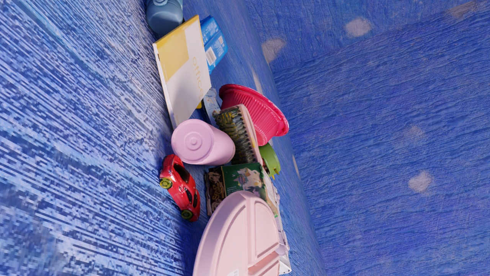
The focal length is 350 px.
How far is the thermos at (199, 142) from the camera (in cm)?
59.5
